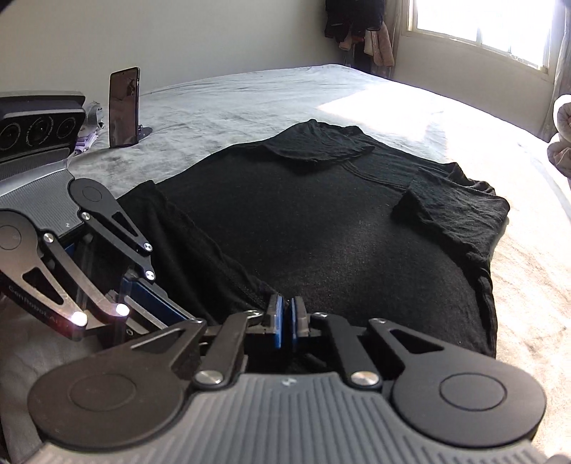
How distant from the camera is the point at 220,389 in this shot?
50 millimetres

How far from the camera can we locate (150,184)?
0.277m

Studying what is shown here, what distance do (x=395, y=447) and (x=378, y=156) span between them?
0.390 meters

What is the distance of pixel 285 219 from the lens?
245mm

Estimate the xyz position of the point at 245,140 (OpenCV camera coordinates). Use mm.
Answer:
(-67, -158, 412)

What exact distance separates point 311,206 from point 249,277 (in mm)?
106

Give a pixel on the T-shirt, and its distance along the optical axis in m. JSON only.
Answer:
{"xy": [321, 221], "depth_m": 0.243}

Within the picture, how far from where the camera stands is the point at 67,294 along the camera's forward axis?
0.098 meters

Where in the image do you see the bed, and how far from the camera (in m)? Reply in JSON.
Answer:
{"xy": [249, 96], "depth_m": 0.707}

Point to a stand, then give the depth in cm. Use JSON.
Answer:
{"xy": [144, 132], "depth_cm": 49.4}

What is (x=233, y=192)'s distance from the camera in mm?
280

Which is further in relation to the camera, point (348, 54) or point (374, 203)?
point (348, 54)

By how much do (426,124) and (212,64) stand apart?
1.664 meters

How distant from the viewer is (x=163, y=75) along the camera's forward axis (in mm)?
1394

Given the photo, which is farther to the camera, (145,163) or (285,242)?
(145,163)

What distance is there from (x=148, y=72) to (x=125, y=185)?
1585mm

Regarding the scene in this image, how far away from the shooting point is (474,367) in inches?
1.95

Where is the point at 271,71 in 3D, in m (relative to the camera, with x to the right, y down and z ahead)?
(-0.089, -0.934, 1.283)

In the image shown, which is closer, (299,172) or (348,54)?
(299,172)

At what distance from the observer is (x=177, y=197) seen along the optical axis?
0.274 meters
